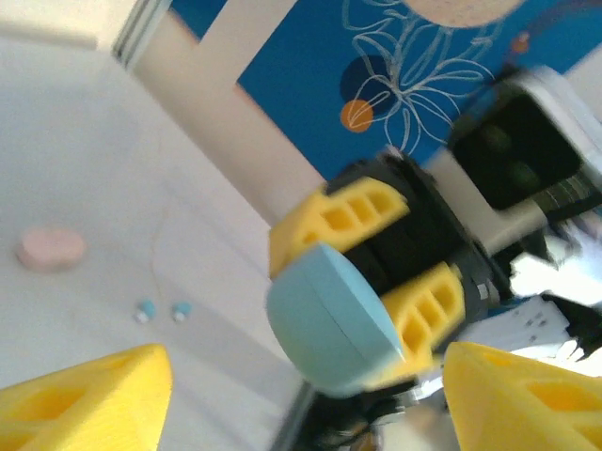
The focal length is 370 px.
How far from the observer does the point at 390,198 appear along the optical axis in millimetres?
155

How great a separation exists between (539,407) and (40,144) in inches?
23.20

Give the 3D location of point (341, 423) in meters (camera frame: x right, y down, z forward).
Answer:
(0.053, 0.265, 0.487)

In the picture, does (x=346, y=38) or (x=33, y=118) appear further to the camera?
(x=346, y=38)

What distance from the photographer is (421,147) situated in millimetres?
682

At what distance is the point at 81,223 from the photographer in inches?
17.82

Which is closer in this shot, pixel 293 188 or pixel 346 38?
pixel 346 38

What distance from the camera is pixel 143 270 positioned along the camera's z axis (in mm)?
471

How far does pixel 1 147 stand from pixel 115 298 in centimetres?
23.3

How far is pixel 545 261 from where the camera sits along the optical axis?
0.259 meters

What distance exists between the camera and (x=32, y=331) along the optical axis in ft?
1.125

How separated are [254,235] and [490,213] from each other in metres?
0.551

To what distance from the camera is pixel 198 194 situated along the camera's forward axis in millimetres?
653

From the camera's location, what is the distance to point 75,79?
24.36 inches

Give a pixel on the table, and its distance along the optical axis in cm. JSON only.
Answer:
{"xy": [95, 141], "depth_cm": 56.0}

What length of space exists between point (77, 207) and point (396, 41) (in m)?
0.569

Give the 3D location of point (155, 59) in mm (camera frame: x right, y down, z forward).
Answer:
(-322, -361, 809)

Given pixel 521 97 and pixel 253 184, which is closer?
pixel 521 97

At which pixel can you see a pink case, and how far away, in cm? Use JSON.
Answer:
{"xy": [50, 248], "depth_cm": 38.5}
